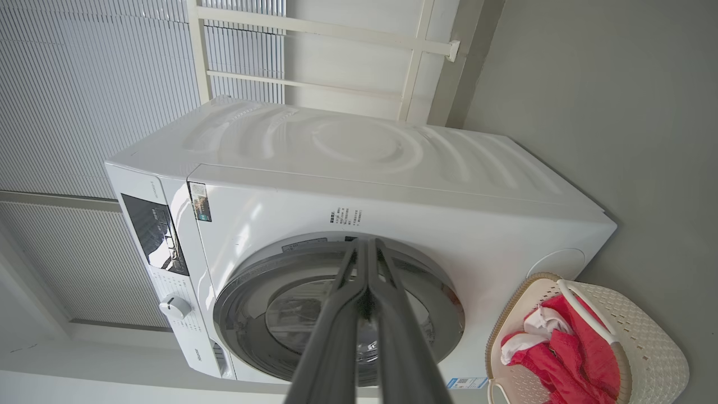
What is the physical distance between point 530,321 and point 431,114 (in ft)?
3.094

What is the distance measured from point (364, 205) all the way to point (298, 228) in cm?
11.5

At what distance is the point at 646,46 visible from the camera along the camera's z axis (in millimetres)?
431

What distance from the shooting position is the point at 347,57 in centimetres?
114.1

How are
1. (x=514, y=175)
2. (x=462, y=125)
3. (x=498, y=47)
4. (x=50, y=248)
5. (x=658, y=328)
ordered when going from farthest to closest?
(x=50, y=248)
(x=462, y=125)
(x=498, y=47)
(x=514, y=175)
(x=658, y=328)

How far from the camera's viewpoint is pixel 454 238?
0.456 m

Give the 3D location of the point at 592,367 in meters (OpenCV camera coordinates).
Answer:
(0.362, 0.261, 0.408)

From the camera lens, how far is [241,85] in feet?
3.918

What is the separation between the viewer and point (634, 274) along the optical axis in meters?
0.429

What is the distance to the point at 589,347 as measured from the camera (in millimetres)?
410

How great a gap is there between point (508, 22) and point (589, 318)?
2.938 feet

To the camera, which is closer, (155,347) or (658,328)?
(658,328)

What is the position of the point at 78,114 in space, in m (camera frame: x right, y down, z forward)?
(-1.313, -0.397, 1.238)

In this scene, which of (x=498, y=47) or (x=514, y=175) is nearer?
(x=514, y=175)

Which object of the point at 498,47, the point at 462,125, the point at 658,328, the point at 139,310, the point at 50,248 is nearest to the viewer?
the point at 658,328

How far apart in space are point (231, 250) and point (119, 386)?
2.113 m

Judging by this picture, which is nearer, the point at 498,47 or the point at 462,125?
the point at 498,47

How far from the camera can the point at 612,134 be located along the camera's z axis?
48.9cm

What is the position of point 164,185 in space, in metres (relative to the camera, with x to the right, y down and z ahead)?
(-0.290, -0.021, 0.407)

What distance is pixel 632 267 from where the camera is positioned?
433mm

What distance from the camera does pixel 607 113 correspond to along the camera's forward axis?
0.502 m

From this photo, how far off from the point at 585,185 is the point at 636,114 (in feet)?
0.489

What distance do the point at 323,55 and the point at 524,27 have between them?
0.727m
